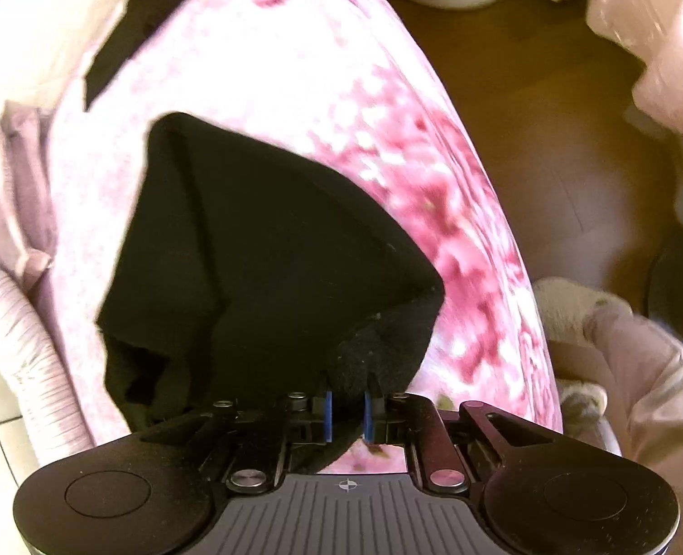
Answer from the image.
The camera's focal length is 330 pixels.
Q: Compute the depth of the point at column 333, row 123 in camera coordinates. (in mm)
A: 231 mm
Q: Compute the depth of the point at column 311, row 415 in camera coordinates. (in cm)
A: 9.2 cm
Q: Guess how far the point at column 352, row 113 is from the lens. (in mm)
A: 227 mm
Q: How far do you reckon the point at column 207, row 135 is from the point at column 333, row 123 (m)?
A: 0.130 m
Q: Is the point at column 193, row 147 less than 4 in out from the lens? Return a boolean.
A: False
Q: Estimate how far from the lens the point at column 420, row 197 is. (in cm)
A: 21.4 cm
